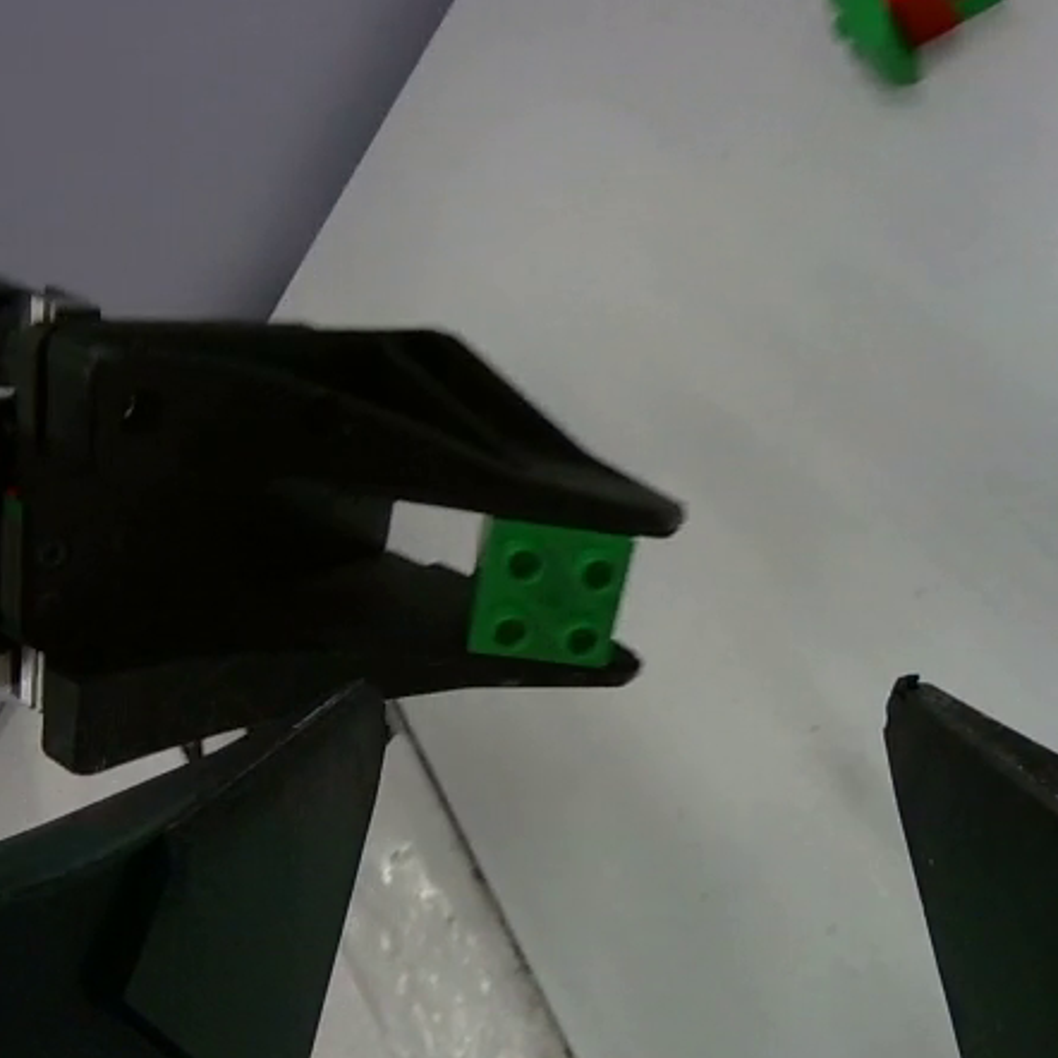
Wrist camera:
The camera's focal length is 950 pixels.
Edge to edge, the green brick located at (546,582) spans 3.1 cm.
